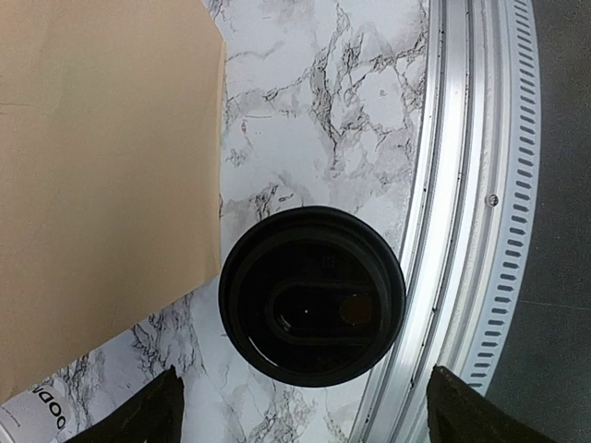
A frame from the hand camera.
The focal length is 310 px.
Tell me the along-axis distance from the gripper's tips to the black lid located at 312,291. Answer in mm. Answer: 46 mm
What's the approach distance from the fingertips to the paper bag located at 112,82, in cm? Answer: 5.3 cm
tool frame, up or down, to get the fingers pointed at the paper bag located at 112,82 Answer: up
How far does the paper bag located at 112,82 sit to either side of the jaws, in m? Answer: left by 0.077 m
